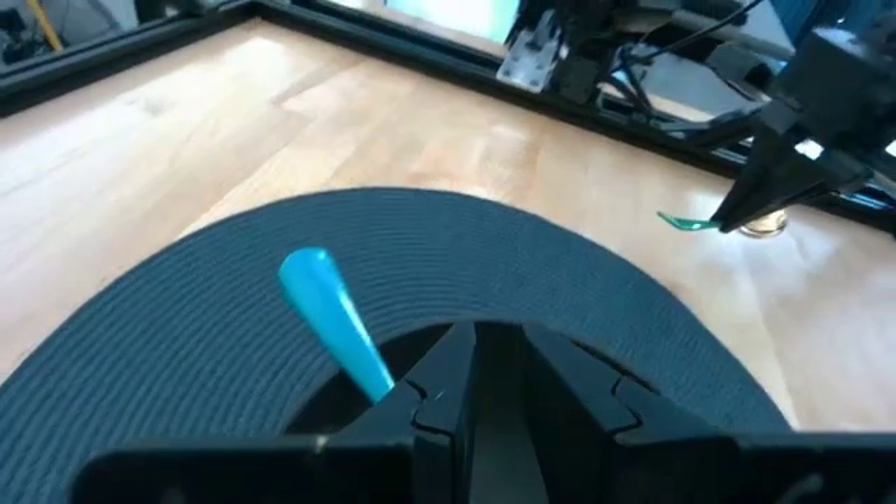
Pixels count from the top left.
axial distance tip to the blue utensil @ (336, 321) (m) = 0.022
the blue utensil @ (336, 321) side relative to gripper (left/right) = left
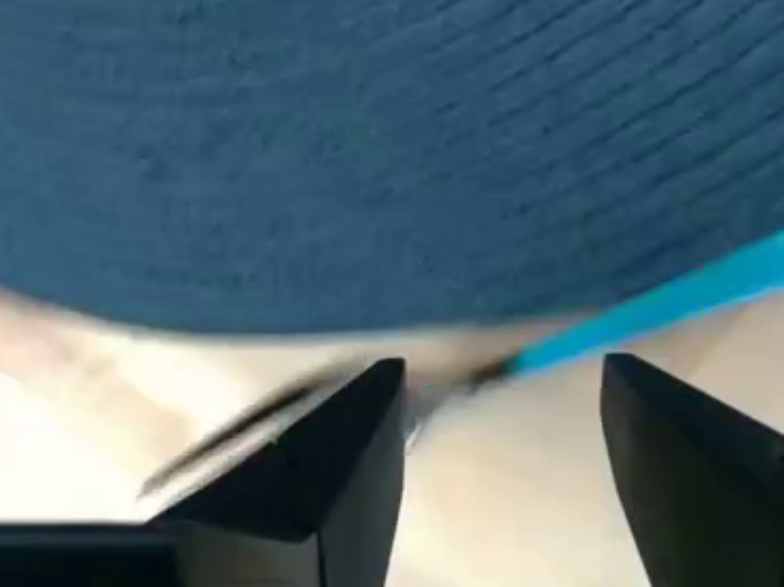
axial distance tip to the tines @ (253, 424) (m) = 0.033
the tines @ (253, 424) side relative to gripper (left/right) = left
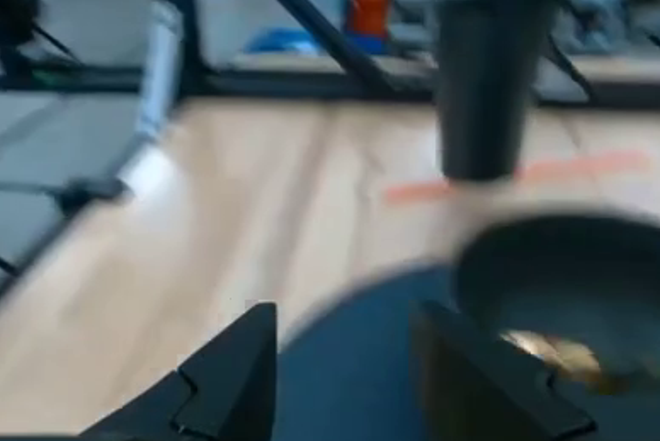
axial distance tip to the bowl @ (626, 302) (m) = 0.162
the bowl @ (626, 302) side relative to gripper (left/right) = right
